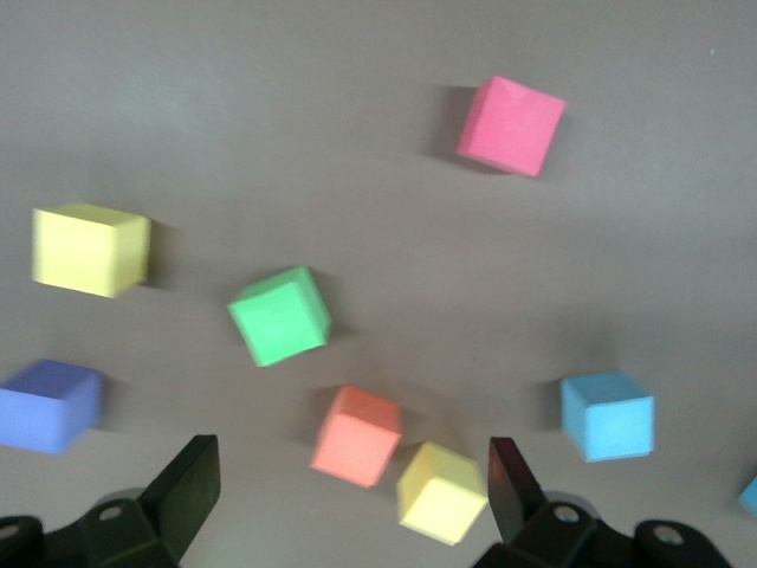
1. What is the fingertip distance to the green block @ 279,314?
24.2 cm
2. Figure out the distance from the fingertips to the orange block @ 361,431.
26.8 cm
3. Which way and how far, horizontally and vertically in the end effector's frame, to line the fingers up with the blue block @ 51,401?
left 28.9 cm / down 6.1 cm
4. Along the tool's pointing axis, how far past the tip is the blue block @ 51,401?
24.1 cm
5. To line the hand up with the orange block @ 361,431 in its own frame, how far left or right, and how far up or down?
left 0.9 cm / down 9.1 cm
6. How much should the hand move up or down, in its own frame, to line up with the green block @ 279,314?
up 2.1 cm
